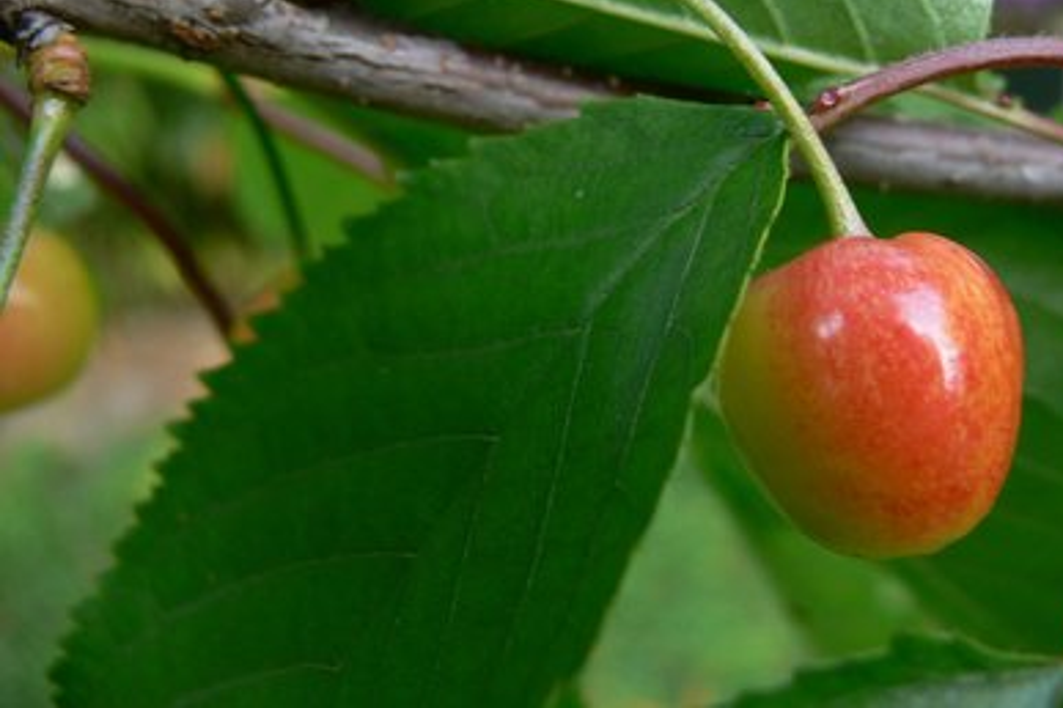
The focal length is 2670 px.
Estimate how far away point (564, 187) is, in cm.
18.5
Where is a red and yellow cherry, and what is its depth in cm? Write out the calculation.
Pixel: (877, 391)
Endpoints: (863, 237), (891, 555)
Apparent size = sqrt((891 - 863)^2 + (555 - 237)^2) = 319 px
Actual size ≈ 2.0 cm
Distance = focal length * actual size / apparent size = 2670 * 2.0 / 319 = 16.7 cm
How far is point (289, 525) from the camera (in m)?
0.191
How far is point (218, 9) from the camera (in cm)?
19.2
